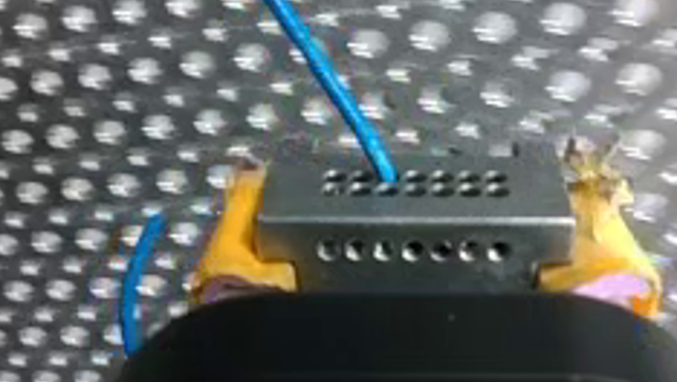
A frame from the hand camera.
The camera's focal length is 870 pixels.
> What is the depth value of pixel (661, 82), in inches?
9.6 in
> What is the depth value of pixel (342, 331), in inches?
3.4 in
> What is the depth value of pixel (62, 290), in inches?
13.8 in
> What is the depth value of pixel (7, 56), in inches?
12.5 in
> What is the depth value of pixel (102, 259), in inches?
13.2 in
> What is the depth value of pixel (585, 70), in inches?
9.9 in
